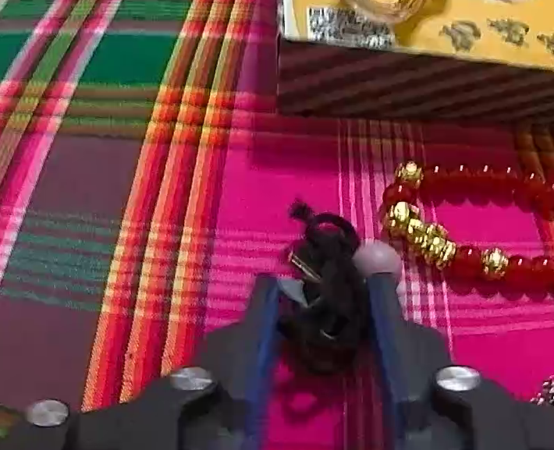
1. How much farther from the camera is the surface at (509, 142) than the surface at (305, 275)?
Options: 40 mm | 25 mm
40 mm
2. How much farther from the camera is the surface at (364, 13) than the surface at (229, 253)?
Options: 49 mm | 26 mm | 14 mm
49 mm
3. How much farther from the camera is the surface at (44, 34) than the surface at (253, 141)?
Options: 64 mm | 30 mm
30 mm
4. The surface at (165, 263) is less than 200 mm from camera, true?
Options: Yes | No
Yes
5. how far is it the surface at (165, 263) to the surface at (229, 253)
20 mm
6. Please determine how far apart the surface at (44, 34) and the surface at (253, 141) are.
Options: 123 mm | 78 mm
123 mm
